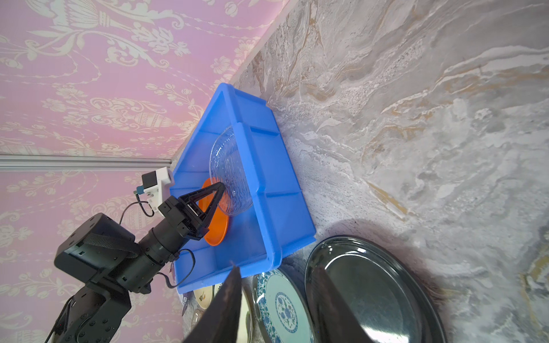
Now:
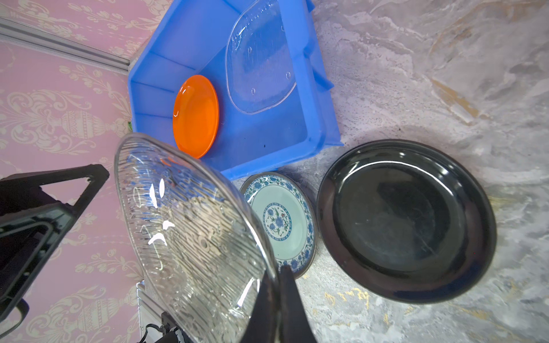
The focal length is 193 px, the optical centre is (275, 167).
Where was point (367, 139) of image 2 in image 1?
[335, 229]
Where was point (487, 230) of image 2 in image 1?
[436, 326]
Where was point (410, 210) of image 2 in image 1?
[379, 298]
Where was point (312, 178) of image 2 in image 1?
[302, 263]
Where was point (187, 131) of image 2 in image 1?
hidden
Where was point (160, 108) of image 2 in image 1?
hidden
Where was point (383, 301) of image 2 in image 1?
out of view
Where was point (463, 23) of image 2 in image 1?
[377, 140]
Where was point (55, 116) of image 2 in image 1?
[120, 215]
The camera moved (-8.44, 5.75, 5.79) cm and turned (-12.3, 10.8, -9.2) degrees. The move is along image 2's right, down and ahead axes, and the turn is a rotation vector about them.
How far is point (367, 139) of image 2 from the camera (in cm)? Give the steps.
In image 1: (335, 229)
Lens distortion: small
Without the rotation = (335, 229) rotated by (12.3, -10.8, 9.2) degrees = (289, 190)
Disparity in x = 289 − 367 = -78 px
Pixels from centre = 289 − 275 = 14 px
Depth = (focal length × move right − pixels from centre × move ahead) ÷ disparity = (193 × (-8.44) − 14 × 5.79) ÷ (-78) = (-1628.92 − 81.06) ÷ (-78) = -1709.98 ÷ (-78) = 21.9 cm
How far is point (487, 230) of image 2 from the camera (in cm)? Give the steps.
In image 1: (436, 326)
Lens distortion: small, but non-square pixels can throw off triangulation
Depth ≈ 15.2 cm
